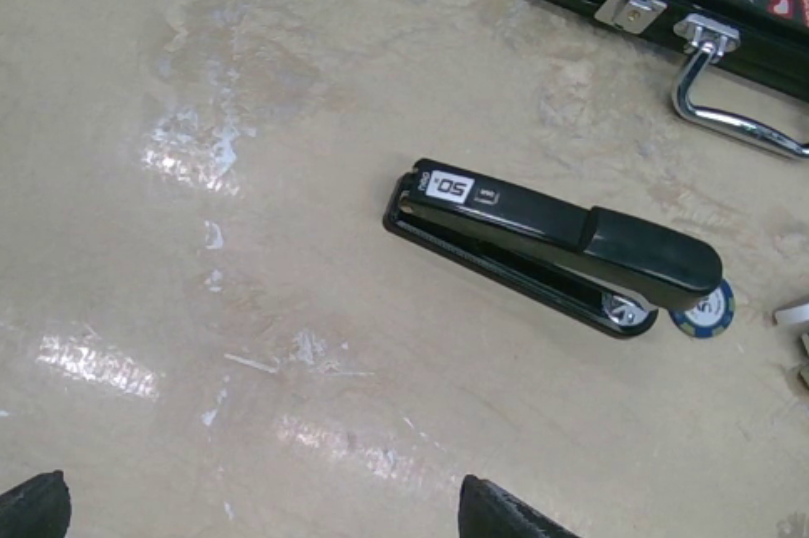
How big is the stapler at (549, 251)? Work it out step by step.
Real size ≈ 14.5 cm
Opposite edges: (392, 199), (699, 301)
Apparent size = √((699 − 392)² + (301 − 199)²) = 324 px
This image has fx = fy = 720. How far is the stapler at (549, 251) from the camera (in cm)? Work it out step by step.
Distance from the camera = focal length × real size ÷ apparent size = 720 × 14.5 ÷ 324 = 32.2 cm
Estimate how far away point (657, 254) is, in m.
0.309
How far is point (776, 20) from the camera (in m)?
0.370
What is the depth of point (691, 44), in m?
0.373
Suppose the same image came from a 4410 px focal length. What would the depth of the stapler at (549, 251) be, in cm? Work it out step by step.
Distance from the camera = focal length × real size ÷ apparent size = 4410 × 14.5 ÷ 324 = 197.4 cm
